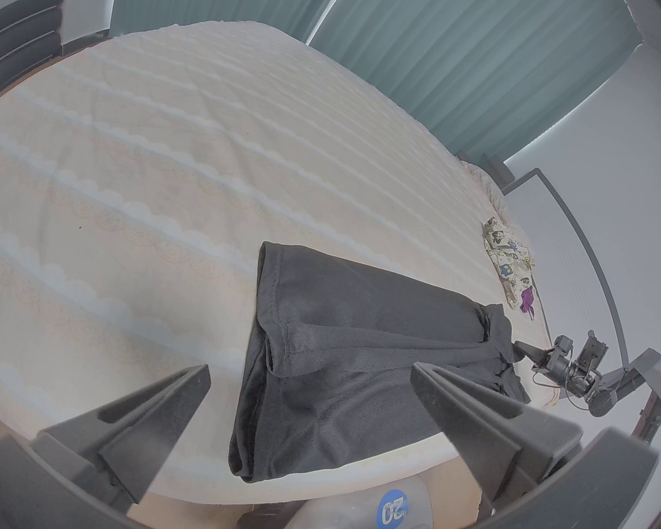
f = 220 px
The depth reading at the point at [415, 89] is 120.8 cm.
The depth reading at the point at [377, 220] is 32.0 cm.
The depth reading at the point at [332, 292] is 19.9 cm.
